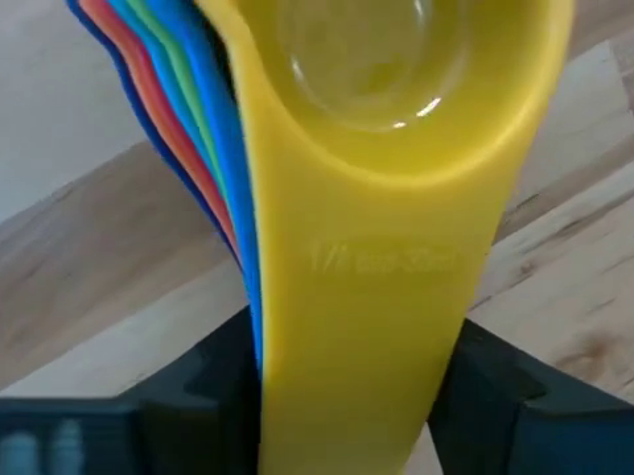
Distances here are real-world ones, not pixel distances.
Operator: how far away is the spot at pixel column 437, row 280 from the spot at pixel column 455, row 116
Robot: ~26 mm
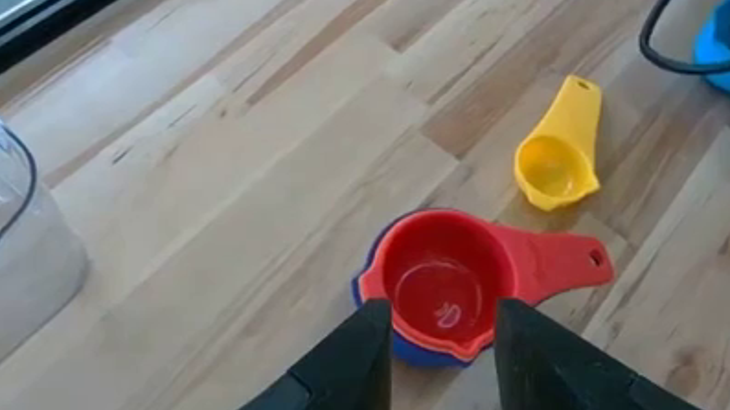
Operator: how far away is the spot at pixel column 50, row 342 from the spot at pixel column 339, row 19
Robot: ~300 mm
